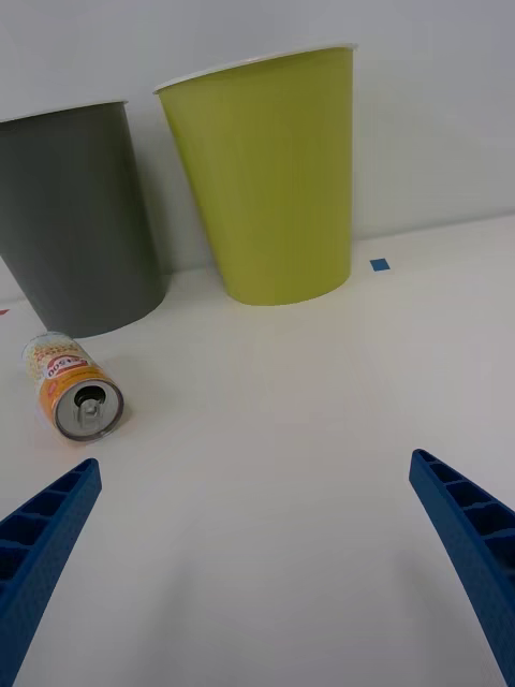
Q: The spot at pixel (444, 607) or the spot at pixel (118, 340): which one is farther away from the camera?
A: the spot at pixel (118, 340)
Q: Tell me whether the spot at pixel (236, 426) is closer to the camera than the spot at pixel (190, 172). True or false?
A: true
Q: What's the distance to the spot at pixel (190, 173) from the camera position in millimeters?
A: approximately 431 millimeters
